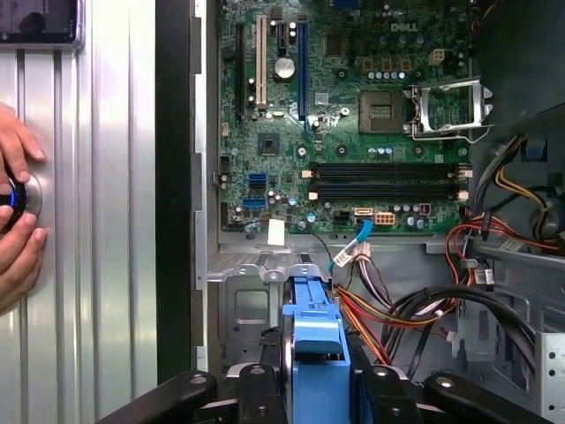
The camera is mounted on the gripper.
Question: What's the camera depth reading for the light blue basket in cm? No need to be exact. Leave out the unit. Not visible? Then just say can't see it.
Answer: can't see it

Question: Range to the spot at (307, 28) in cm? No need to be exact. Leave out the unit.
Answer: 34

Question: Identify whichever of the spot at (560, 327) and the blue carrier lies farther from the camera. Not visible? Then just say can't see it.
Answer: spot at (560, 327)

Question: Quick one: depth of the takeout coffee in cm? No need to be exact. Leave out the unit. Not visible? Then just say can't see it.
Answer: can't see it

